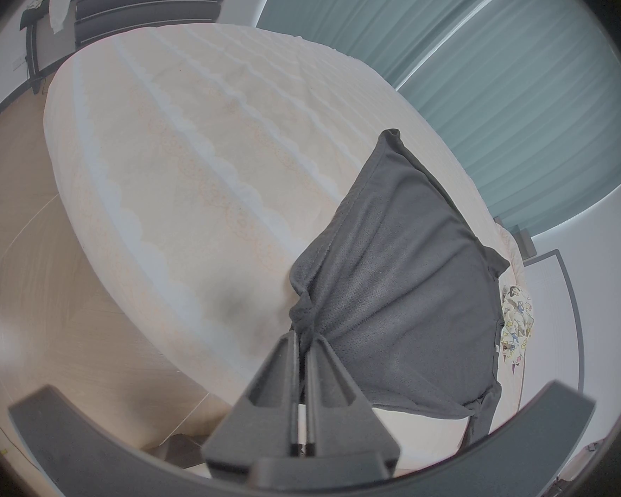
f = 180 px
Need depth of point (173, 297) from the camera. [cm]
8.3 cm
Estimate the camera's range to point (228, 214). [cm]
11.3 cm
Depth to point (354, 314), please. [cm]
13.2 cm
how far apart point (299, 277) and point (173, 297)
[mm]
77 mm
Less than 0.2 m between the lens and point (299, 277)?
yes
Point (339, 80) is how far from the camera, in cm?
34.7 cm
